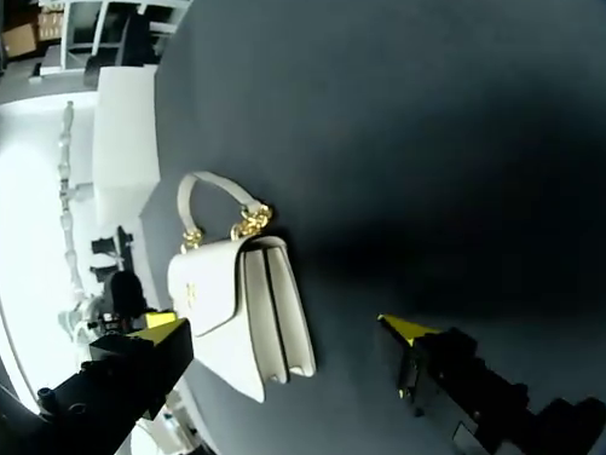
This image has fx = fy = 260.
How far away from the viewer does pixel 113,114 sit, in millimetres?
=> Roughly 387 millimetres
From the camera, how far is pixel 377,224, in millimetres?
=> Roughly 150 millimetres
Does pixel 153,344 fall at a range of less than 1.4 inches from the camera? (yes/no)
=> No
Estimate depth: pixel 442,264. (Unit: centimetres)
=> Roughly 12 centimetres
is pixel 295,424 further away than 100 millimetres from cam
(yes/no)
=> Yes
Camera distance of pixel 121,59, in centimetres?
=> Roughly 106 centimetres
